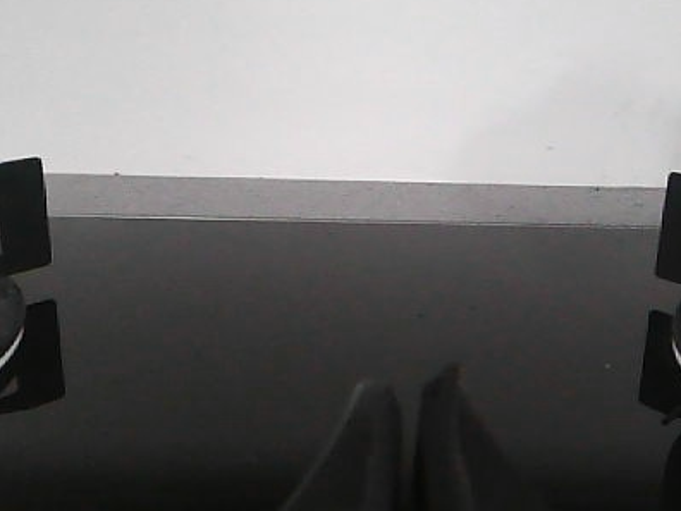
(1) Depth ordering question: the spot at (x=337, y=494) in front of the spot at (x=16, y=207) relative to the camera?
A: Yes
B: No
Solution: A
(2) What's the depth to the spot at (x=50, y=31)?
A: 157 millimetres
B: 290 millimetres
C: 536 millimetres
Solution: C
(3) Tell which is farther away: the spot at (x=306, y=456) or the spot at (x=661, y=205).
A: the spot at (x=661, y=205)
B: the spot at (x=306, y=456)
Solution: A
(4) What depth does the camera see the spot at (x=549, y=110) at?
A: 309 millimetres
B: 535 millimetres
C: 103 millimetres
D: 179 millimetres
Solution: B
(5) How far away from the viewer does the spot at (x=477, y=413) sit?
A: 141 millimetres
B: 309 millimetres
Solution: B
(6) How far do you reckon the spot at (x=477, y=413) is from the spot at (x=549, y=110)?
A: 153 millimetres
B: 285 millimetres
C: 530 millimetres
Solution: B
